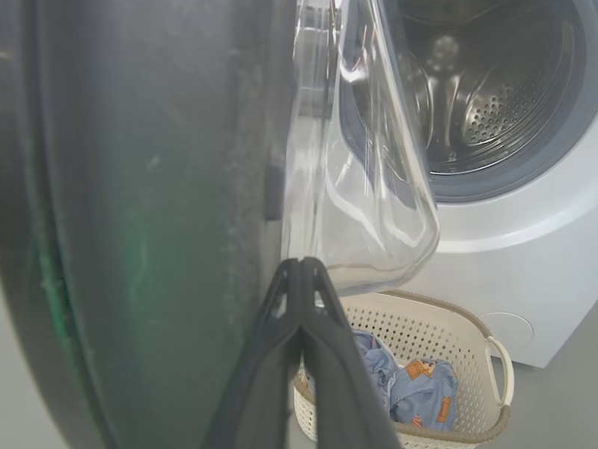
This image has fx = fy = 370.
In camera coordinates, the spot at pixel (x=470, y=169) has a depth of 50.9 cm.
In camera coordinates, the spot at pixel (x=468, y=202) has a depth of 52.3 cm.
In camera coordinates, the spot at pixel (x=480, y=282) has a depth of 56.7 cm.
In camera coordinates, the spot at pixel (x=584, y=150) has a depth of 44.1 cm.
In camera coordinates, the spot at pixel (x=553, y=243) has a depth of 50.0 cm.
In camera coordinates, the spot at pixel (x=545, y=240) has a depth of 50.1 cm.
